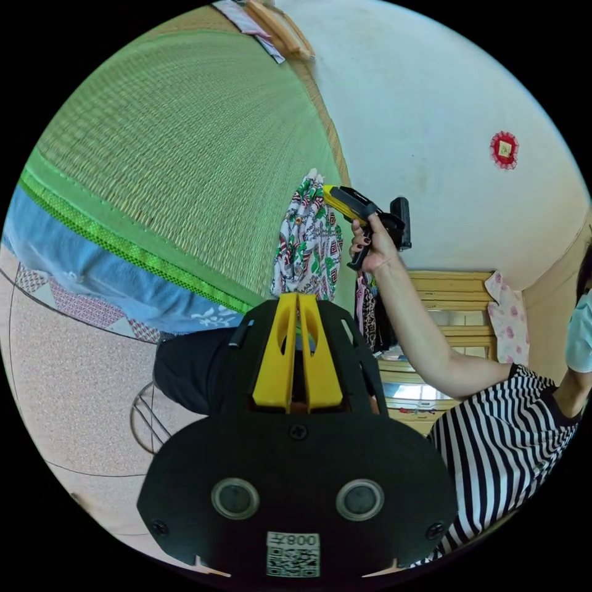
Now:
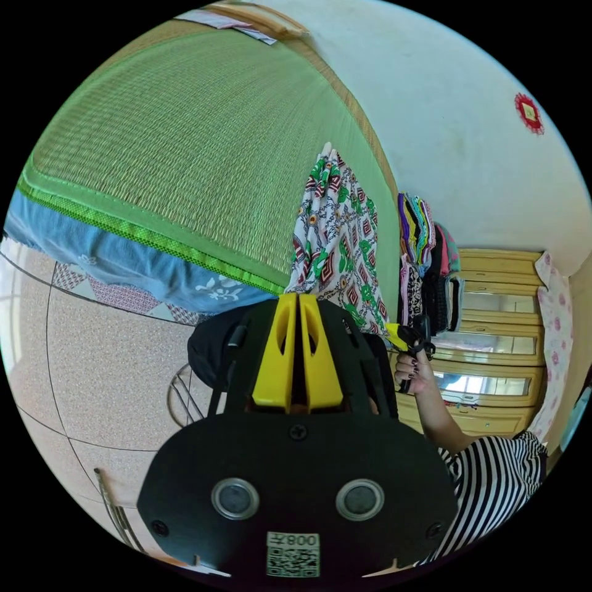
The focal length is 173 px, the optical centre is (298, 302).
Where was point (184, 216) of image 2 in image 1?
[196, 248]
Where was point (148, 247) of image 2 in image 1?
[155, 276]
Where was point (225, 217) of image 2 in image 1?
[230, 250]
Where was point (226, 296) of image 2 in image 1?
[217, 323]
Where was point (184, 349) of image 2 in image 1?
[145, 368]
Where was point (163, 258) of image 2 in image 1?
[168, 288]
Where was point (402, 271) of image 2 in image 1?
[358, 293]
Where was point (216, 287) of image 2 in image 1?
[212, 315]
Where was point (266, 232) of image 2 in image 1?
[261, 265]
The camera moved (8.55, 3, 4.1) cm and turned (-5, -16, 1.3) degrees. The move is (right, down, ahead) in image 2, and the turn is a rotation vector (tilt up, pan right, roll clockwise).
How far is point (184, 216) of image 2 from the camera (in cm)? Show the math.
Same point in image 1: (196, 248)
Lens distortion: too large to triangulate
Depth by eye ≈ 20.9 cm
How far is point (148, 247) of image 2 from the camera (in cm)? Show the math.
Same point in image 1: (155, 276)
Lens distortion: too large to triangulate
Depth by eye ≈ 19.0 cm
